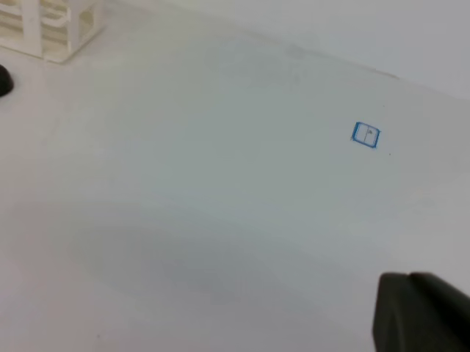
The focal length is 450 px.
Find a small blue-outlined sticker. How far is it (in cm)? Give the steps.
Location: (366, 136)
Edges: (353, 130), (378, 139)
Size in the image = √((378 − 353)² + (139 − 130)²) = 27 px
Real size ≈ 2.8 cm
Distance = focal length × real size / size in the image = 450 × 2.8 / 27 = 46.7 cm
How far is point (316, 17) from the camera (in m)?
0.55
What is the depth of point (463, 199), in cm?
42.7
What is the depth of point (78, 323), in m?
0.24
